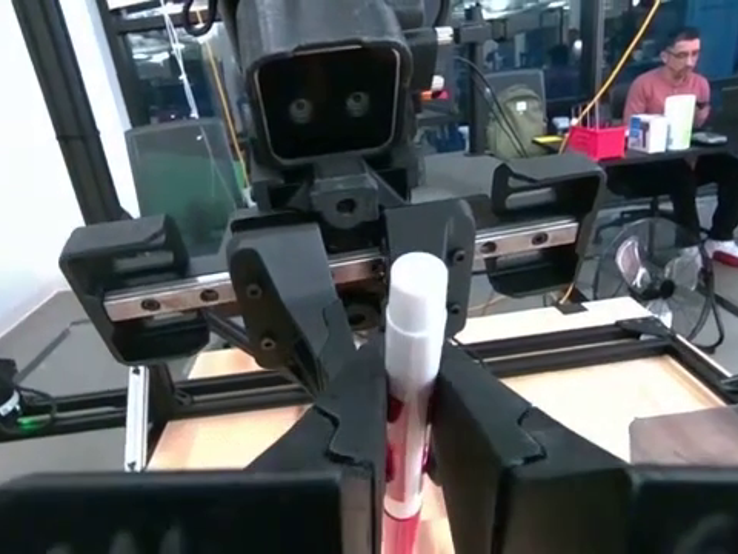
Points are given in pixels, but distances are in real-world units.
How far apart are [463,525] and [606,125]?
252.1cm

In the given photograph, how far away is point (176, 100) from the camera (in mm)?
3517

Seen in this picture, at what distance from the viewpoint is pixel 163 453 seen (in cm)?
64.3

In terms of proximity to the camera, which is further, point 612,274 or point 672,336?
point 612,274

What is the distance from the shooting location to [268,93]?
154 millimetres

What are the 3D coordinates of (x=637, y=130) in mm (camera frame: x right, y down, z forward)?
(1173, -644, 2183)

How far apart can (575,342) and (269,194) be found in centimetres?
68.4

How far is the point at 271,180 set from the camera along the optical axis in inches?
6.91

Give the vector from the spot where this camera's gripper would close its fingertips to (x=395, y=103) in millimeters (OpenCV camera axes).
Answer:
(0, -76, 55)

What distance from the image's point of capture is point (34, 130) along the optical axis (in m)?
3.149

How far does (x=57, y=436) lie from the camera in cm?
70.4

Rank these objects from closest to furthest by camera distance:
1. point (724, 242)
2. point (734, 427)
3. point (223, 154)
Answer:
point (734, 427) < point (223, 154) < point (724, 242)

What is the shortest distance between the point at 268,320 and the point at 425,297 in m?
0.095

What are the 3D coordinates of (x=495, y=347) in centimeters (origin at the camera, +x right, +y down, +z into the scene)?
(19.2, 10.6, 75.9)

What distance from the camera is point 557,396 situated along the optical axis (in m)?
0.658

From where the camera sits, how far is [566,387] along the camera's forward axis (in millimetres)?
673

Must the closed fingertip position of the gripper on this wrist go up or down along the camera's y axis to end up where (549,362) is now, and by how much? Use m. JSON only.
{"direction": "down", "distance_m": 0.103}

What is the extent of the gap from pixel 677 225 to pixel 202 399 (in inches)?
82.02

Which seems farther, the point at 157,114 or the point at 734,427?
the point at 157,114

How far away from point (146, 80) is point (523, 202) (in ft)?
12.773

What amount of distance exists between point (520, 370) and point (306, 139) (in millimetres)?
616

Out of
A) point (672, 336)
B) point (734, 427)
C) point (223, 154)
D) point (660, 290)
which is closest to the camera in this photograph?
point (734, 427)

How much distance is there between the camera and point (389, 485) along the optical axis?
4.09 inches

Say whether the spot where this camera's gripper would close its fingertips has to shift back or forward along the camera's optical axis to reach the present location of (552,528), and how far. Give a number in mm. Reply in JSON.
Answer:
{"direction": "back", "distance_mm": 61}

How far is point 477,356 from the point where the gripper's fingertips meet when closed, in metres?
0.652

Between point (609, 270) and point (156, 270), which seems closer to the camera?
point (156, 270)

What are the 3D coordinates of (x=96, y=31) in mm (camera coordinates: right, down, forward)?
(-1853, -1664, 3310)
